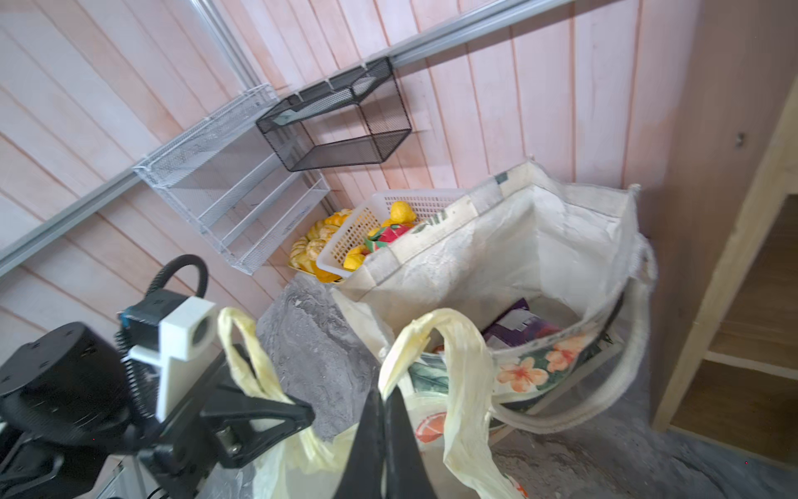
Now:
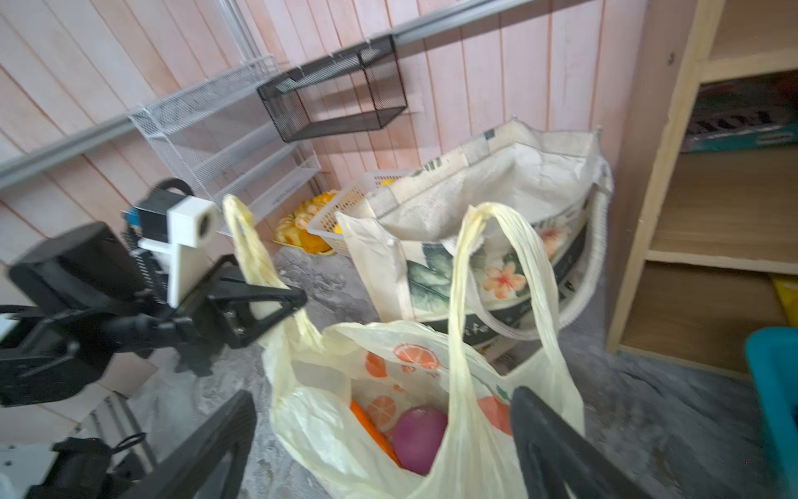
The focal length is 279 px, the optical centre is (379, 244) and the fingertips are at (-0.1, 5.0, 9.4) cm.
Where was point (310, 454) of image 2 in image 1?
out of view
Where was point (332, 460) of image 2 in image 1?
out of view
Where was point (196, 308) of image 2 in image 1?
[185, 427]
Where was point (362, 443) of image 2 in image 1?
out of view
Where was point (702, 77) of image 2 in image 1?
[790, 188]
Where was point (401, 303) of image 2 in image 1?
[404, 396]
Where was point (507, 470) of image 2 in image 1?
out of view
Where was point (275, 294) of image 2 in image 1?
[277, 412]
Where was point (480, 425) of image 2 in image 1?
out of view
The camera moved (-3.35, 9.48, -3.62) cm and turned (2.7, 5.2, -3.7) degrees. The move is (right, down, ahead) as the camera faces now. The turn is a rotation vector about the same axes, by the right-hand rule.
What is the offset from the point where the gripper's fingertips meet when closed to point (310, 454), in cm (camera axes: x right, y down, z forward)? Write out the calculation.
In image 1: out of view, so can't triangulate
Depth by eye ≈ 18.8 cm
Right of the camera ≈ -4.7 cm
Down from the camera ≈ 13.3 cm
Offset = (right, down, depth) - fingertips = (-4.7, 13.3, 18.8) - (-0.1, 5.0, 9.4) = (-4.6, 8.3, 9.4) cm
Between the fingers? no
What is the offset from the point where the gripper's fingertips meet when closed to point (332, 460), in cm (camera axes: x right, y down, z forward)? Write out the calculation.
In image 1: out of view, so can't triangulate
Depth by eye ≈ 18.3 cm
Right of the camera ≈ -3.1 cm
Down from the camera ≈ 13.3 cm
Offset = (right, down, depth) - fingertips = (-3.1, 13.3, 18.3) - (-0.1, 5.0, 9.4) = (-3.0, 8.3, 8.9) cm
Between the fingers? no
